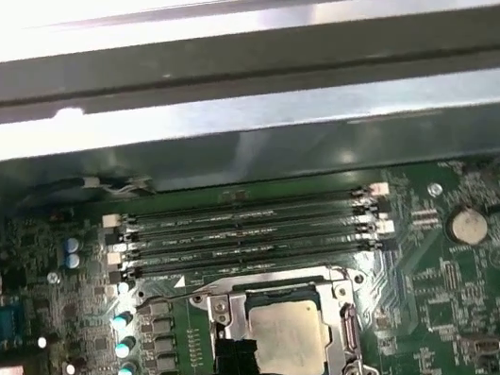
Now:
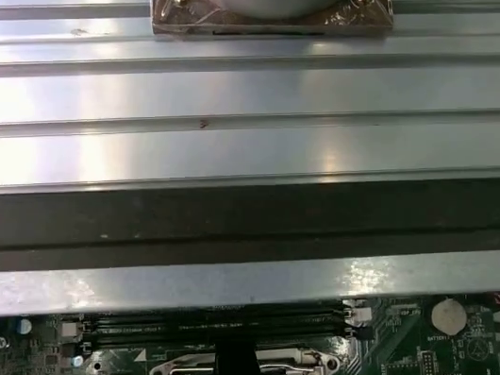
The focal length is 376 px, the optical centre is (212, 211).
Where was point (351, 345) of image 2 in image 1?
[376, 259]
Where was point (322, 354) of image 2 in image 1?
[348, 270]
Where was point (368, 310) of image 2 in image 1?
[390, 223]
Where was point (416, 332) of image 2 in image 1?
[438, 245]
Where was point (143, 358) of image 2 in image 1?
[182, 284]
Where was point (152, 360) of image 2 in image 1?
[190, 285]
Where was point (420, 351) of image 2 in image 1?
[443, 262]
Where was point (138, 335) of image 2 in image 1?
[176, 263]
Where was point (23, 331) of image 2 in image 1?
[71, 265]
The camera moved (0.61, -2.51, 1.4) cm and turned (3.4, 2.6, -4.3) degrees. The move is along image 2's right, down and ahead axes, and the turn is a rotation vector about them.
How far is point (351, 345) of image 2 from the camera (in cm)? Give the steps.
Same point in image 1: (376, 259)
Lens distortion: small
With the camera's turn undone = (376, 259) rotated by (-3.4, -2.6, 4.3) degrees = (353, 292)
Disparity in y = 292 - 345 = -53 px
Pixels from centre = 292 - 211 = 81 px
Depth = (focal length * move down - pixels from centre * move ahead) / disparity = (376 * (-2.51) - 81 * 1.4) / (-53) = (-943.76 - 113.4) / (-53) = -1057.16 / (-53) = 19.9 cm
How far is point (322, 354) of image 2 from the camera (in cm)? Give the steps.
Same point in image 1: (348, 270)
Lens distortion: small
With the camera's turn undone = (348, 270) rotated by (-3.4, -2.6, 4.3) degrees = (325, 301)
Disparity in y = 301 - 354 = -53 px
Pixels from centre = 301 - 211 = 90 px
Depth = (focal length * move down - pixels from centre * move ahead) / disparity = (376 * (-2.51) - 90 * 1.4) / (-53) = (-943.76 - 126) / (-53) = -1069.76 / (-53) = 20.2 cm
